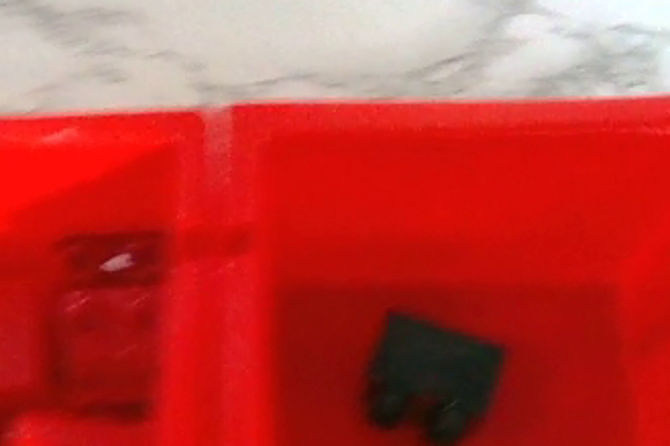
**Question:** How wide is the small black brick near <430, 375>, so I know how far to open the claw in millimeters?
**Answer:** 31 millimetres

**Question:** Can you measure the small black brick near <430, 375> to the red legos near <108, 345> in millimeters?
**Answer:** 82 millimetres

